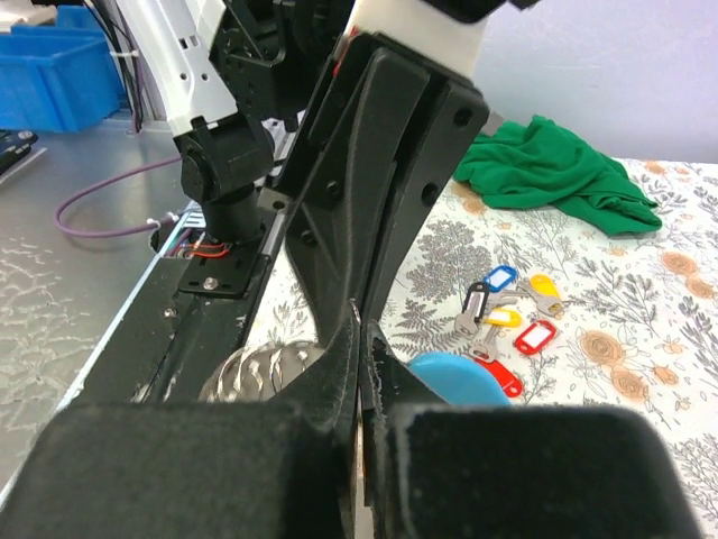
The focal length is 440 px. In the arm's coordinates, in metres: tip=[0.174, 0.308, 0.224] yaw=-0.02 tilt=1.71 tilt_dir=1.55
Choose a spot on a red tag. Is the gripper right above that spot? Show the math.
Red tag: at (532, 341)
Spot straight below the gripper: below the image
Offset right in the image ≈ 0.161 m
Offset up in the image ≈ 0.166 m
Image right, in the arm's axes = (cos(yaw), sin(yaw)) = (cos(-0.02), sin(-0.02)) = (1.000, -0.020)
Image up, in the arm's axes = (-sin(yaw), cos(yaw)) = (0.020, 1.000)
Move = offset right × image right + offset up × image up = 0.161 × (1.000, -0.020) + 0.166 × (0.020, 1.000) = (0.164, 0.163) m
Goal = tip + move = (0.174, 0.308) + (0.164, 0.163) = (0.338, 0.471) m
Length of the move = √(0.164² + 0.163²) = 0.231 m
Lined up (within 0.02 m)? 0.231 ≥ 0.02, so no
